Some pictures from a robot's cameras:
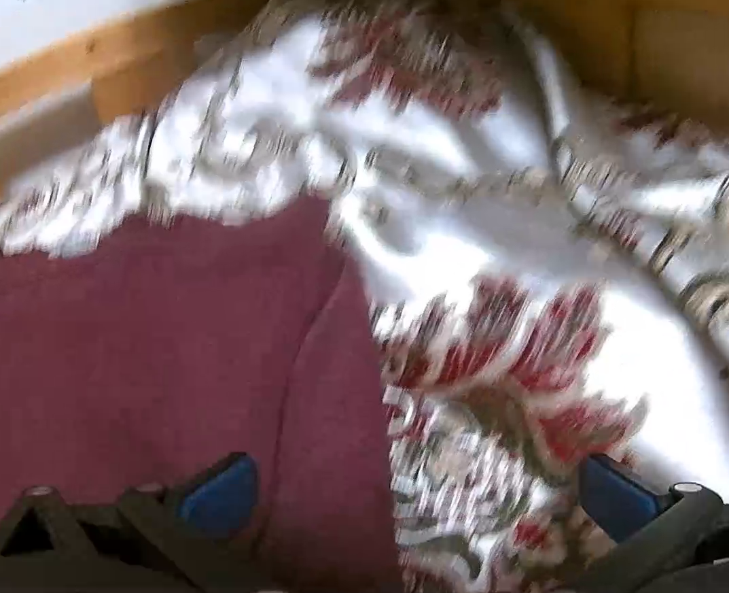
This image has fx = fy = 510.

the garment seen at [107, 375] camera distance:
9 inches
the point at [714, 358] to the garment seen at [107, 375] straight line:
10 inches
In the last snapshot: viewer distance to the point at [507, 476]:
6 inches
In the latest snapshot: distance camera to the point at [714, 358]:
5 inches
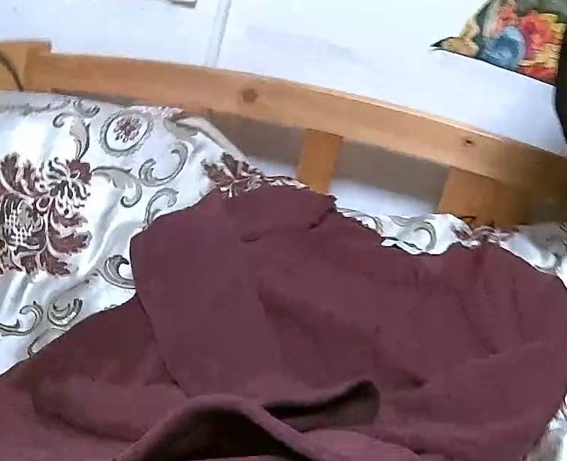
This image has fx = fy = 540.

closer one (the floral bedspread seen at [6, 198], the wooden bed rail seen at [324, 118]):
The floral bedspread
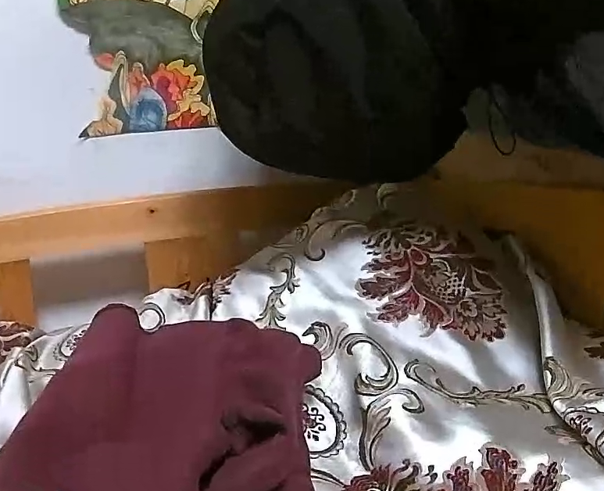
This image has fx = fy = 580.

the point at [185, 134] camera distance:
31 inches
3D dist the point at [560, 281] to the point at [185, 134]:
20 inches
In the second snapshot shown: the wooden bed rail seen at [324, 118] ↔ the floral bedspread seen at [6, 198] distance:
16 inches
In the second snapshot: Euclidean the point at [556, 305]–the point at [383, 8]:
19 inches
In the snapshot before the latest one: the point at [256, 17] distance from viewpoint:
30 inches
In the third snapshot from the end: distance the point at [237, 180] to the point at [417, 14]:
8 inches
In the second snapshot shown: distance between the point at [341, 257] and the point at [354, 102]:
9 inches
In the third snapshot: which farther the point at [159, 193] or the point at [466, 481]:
The point at [159, 193]
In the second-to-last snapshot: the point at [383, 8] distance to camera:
27 inches
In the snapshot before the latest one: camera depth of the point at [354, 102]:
27 inches
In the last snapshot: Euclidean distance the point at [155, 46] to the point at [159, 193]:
9 inches
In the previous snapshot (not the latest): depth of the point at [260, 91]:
28 inches
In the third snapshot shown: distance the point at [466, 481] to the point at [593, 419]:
4 inches
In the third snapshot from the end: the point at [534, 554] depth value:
6 inches
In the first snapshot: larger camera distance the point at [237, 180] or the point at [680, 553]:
The point at [237, 180]
